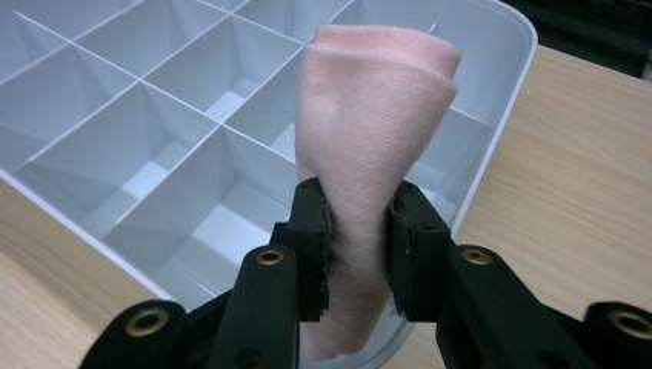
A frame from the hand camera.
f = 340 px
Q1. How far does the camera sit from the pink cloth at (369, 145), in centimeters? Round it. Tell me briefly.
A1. 8 centimetres or so.

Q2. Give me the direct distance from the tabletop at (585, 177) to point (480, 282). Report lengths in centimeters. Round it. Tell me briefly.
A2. The distance is about 24 centimetres.

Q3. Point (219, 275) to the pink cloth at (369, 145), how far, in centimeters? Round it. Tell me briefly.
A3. Somewhere around 14 centimetres.

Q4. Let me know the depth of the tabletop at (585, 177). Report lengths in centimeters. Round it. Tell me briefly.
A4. Close to 24 centimetres.

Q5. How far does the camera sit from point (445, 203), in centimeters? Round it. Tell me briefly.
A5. It's roughly 21 centimetres from the lens.

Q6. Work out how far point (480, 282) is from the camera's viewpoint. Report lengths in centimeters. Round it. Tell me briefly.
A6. Roughly 6 centimetres from the viewpoint.

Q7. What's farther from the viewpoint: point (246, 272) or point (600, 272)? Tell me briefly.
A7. Point (600, 272) is further away.

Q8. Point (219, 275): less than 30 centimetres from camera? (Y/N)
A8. Y.

